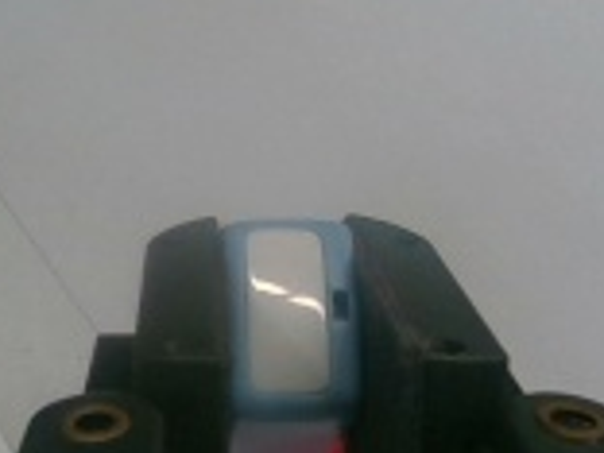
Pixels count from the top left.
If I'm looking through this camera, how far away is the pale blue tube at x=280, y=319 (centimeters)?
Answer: Roughly 9.1 centimeters.
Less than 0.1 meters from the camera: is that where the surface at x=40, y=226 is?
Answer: nope
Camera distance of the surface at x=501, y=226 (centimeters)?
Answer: Depth: 25.2 centimeters.
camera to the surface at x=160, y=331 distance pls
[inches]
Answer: Around 3.1 inches.
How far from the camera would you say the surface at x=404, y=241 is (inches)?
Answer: Roughly 3.9 inches from the viewpoint.
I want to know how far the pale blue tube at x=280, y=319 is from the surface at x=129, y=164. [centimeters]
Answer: I'd say 18.4 centimeters.
